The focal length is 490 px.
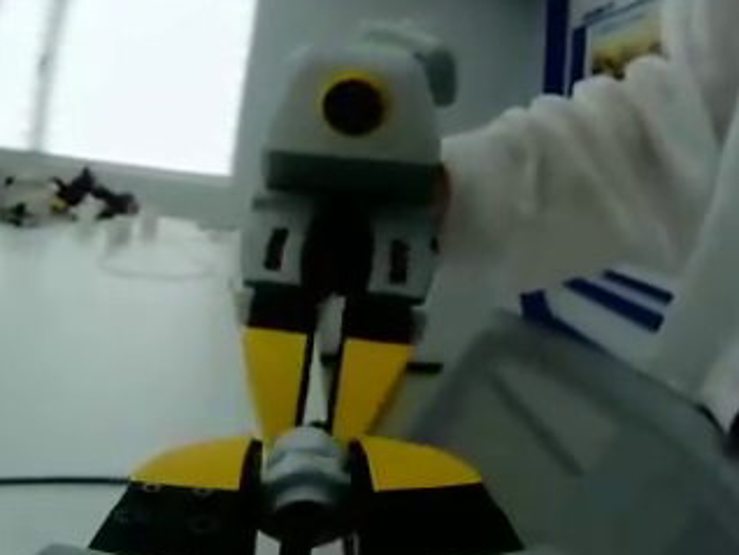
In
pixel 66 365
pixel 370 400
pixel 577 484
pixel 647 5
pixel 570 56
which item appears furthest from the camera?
pixel 570 56

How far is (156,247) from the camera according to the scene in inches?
54.72

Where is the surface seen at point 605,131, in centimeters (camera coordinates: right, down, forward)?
(16.1, -9.2, 29.4)

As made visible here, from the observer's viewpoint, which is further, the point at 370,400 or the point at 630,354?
the point at 630,354

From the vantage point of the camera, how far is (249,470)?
3.90 inches

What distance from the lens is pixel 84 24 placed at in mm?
2031

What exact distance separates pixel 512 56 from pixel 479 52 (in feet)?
0.634

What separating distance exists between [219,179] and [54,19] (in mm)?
1337

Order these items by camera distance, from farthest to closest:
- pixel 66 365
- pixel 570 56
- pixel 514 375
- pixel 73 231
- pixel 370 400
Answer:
pixel 570 56 > pixel 73 231 > pixel 66 365 > pixel 514 375 > pixel 370 400

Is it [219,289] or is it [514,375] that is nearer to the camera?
[514,375]

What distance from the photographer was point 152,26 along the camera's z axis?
210.7cm

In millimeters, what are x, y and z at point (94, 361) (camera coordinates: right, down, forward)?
(-378, 127, 604)

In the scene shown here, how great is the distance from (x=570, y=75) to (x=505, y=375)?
89.49 inches

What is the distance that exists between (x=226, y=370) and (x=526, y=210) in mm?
525

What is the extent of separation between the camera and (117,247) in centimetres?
126.8

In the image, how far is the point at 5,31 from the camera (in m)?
1.936

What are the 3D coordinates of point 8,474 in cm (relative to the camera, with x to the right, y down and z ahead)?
(-31.7, 19.5, 33.4)

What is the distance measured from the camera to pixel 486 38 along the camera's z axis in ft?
7.745

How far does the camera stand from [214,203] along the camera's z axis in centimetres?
238.3

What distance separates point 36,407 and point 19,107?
8.078 ft

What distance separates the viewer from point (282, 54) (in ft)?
7.366

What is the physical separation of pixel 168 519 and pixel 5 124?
115.39 inches
